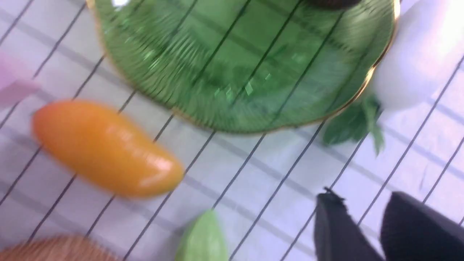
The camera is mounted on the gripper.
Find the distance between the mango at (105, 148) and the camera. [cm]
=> 25.7
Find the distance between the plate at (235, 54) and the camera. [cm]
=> 30.7
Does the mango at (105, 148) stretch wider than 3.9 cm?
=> Yep.
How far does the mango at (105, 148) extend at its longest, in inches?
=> 4.9
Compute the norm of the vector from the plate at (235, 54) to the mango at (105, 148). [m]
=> 0.143
